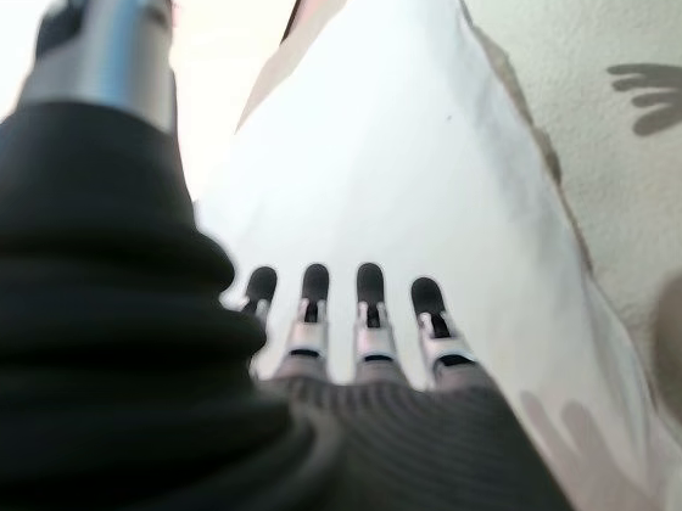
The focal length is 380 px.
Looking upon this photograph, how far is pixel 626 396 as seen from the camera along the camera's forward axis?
343 millimetres

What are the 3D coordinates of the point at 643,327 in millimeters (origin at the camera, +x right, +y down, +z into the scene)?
(278, 64, 385)

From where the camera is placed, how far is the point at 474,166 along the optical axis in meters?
0.41

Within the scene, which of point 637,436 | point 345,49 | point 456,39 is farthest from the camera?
point 345,49

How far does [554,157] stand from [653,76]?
12.2 centimetres

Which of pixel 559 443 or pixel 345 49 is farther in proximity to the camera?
pixel 345 49

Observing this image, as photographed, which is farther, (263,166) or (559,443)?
(263,166)

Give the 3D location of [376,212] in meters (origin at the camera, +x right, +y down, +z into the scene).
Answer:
(0.043, -0.054, 0.465)

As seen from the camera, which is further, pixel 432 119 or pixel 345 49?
pixel 345 49

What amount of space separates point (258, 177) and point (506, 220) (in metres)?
0.53

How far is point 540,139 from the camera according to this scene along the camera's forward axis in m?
0.43

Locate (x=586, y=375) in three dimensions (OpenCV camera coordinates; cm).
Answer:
(20.1, 9.7, 34.5)

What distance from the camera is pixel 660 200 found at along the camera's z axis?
398 millimetres

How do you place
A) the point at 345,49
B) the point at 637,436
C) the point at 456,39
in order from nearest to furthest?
the point at 637,436, the point at 456,39, the point at 345,49

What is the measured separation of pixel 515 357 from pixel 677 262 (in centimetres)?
18.8

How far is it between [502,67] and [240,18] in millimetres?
3484

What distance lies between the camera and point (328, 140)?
61.8cm

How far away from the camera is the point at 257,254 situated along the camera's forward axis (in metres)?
0.65

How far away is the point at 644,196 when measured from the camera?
402 mm

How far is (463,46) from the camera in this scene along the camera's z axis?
0.48 meters

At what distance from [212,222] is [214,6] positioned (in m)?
3.07

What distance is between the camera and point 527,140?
0.43m

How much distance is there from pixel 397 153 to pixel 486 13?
21.8cm
